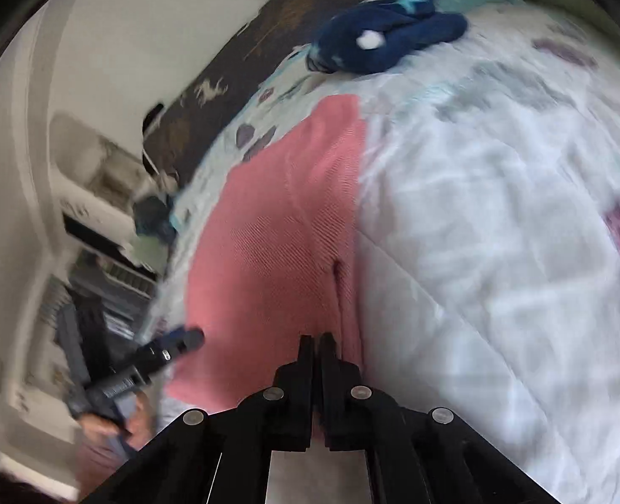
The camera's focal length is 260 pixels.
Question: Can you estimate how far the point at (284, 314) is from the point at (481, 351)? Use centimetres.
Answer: 10.1 centimetres or so.

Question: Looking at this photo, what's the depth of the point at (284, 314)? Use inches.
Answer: 5.5 inches.

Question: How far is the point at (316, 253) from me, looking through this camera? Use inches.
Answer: Roughly 5.3 inches.

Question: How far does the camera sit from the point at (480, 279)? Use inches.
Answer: It's roughly 3.2 inches from the lens.

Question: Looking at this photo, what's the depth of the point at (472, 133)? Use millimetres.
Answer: 118 millimetres or so.

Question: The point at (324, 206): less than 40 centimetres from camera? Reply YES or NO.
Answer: YES

